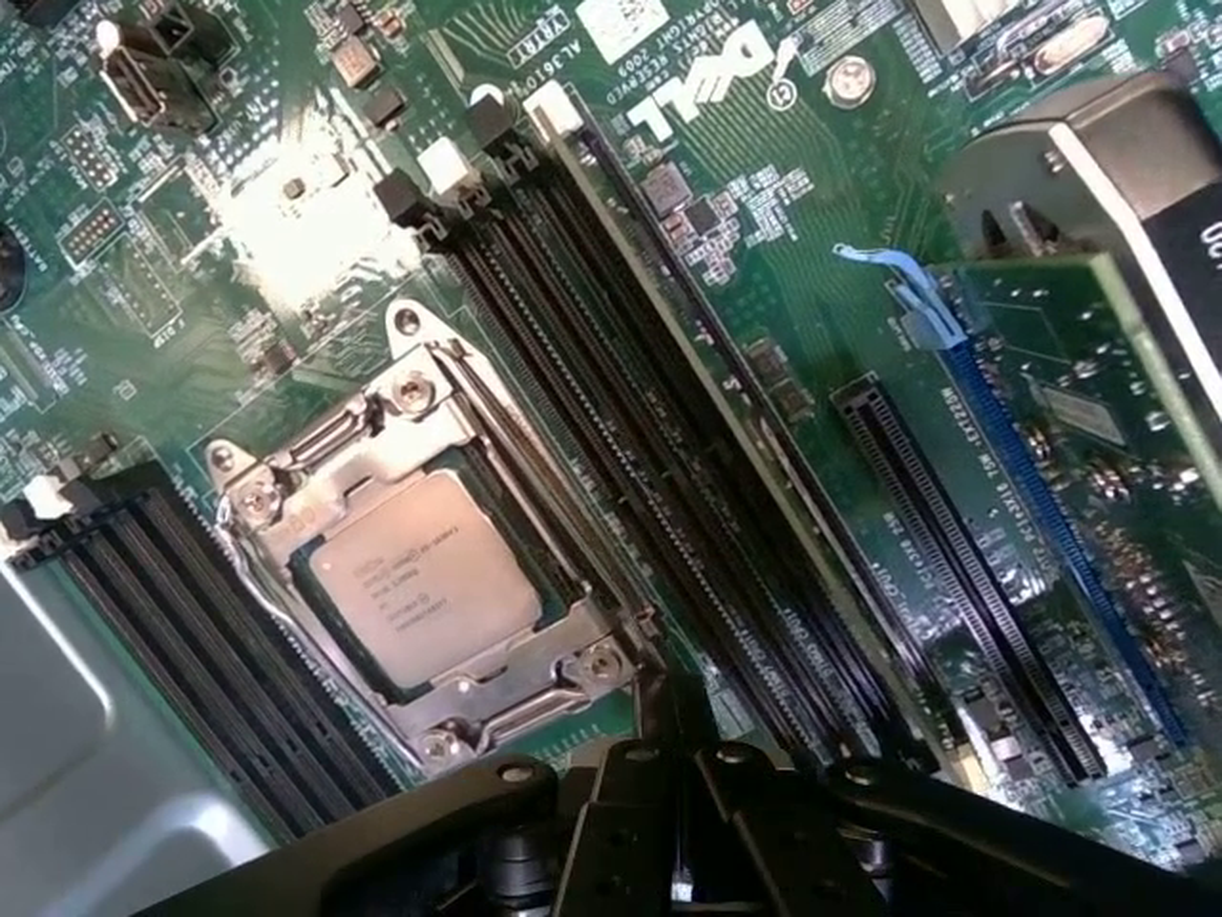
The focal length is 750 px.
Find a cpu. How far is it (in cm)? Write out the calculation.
Position in the image: (424, 589)
Edge pixels: (374, 506), (474, 655)
Size in pixels = √((474 − 374)² + (655 − 506)²) = 179 px
True size ≈ 3.9 cm
Depth = focal length × true size / size in pixels = 750 × 3.9 / 179 = 16.3 cm
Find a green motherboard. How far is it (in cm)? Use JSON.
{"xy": [766, 247], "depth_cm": 13.9}
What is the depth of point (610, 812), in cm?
8.9
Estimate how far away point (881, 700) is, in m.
0.154
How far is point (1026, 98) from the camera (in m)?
0.126
